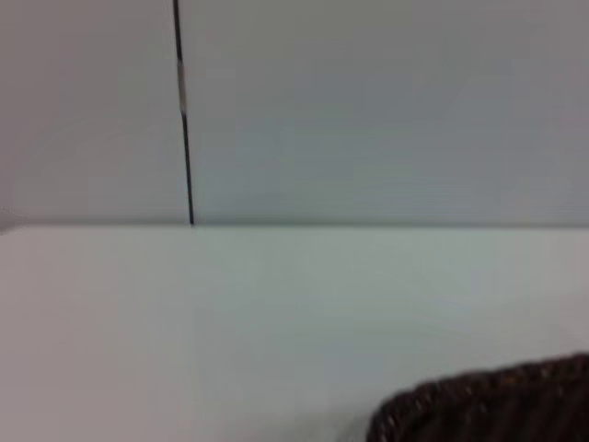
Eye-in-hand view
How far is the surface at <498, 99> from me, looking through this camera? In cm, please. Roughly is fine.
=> 49 cm
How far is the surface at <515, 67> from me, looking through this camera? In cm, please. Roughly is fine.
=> 47 cm
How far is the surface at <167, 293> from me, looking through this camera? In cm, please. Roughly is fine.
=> 47 cm
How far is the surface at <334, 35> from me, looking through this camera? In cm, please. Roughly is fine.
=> 43 cm
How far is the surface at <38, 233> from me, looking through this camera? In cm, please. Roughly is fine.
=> 53 cm
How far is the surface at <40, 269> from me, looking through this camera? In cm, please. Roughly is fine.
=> 49 cm
